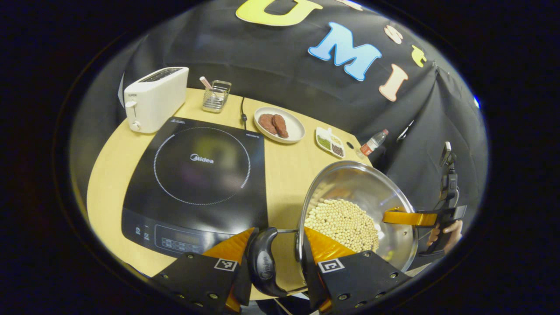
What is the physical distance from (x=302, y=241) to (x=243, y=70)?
2.259 ft

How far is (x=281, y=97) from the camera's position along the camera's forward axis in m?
0.647

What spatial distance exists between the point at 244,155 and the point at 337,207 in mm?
233

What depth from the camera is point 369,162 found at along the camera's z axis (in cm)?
71.9

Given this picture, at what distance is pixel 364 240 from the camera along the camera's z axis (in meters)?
0.179

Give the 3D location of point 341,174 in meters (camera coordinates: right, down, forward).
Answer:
(0.102, 0.026, 0.217)

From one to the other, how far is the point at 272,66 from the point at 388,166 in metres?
1.053

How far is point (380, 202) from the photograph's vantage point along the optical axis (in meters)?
0.227

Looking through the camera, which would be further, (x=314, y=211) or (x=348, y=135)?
(x=348, y=135)

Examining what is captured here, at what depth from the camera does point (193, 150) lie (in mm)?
265

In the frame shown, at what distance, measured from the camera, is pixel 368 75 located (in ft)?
1.708

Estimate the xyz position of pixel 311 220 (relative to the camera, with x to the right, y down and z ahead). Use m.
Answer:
(0.047, 0.100, 0.184)

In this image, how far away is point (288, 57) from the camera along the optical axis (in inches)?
18.16

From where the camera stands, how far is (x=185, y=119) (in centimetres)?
30.7

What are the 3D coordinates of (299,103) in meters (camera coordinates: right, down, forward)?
(0.102, -0.346, 0.683)

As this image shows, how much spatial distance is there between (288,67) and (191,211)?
2.263ft

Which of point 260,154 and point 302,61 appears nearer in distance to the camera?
point 260,154

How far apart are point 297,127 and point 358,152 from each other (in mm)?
403

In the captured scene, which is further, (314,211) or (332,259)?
(314,211)

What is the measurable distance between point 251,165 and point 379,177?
27.5cm

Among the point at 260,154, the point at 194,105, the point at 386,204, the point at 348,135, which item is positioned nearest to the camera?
the point at 386,204

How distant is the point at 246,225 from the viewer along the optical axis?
209 millimetres

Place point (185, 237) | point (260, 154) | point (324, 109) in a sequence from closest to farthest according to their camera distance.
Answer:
point (185, 237) → point (260, 154) → point (324, 109)
